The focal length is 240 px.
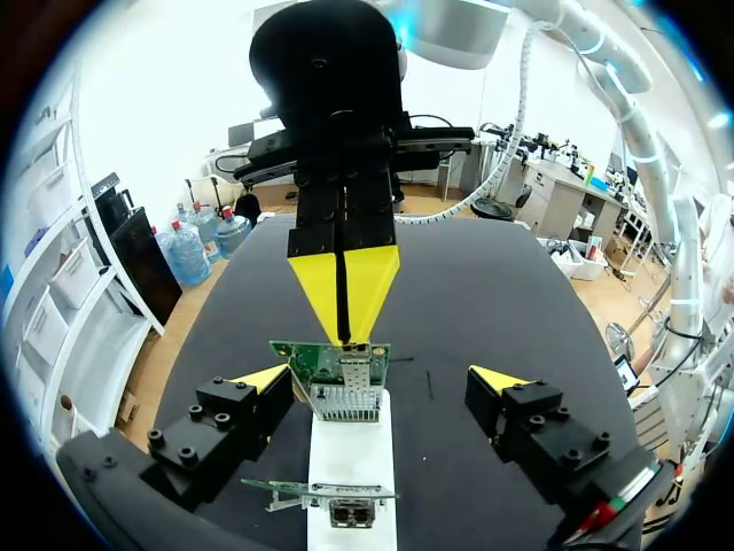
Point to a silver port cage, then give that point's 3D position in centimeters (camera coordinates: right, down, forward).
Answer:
[345,401], at (-2.5, 9.2, 16.6)

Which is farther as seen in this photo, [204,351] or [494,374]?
[204,351]

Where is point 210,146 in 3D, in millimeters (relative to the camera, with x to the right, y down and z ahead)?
(-1837, -1469, 1857)

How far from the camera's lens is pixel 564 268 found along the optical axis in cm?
144.5

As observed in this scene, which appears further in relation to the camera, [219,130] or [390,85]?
[219,130]

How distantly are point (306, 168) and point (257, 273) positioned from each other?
12.80 inches

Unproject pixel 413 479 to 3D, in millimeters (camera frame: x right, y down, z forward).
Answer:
(34, 190, 172)

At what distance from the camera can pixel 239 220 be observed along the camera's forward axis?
51.91 inches

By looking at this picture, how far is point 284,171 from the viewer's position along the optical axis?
0.12m

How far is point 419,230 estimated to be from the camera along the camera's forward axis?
0.50 m

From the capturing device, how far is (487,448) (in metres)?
0.19

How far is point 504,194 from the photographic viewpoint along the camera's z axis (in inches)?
78.79

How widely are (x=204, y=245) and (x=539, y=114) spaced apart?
146.22 inches

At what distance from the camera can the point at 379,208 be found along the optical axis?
0.10 metres

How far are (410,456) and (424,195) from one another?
9.165 ft

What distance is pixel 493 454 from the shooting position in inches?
7.28

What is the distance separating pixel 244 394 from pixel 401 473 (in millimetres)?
198
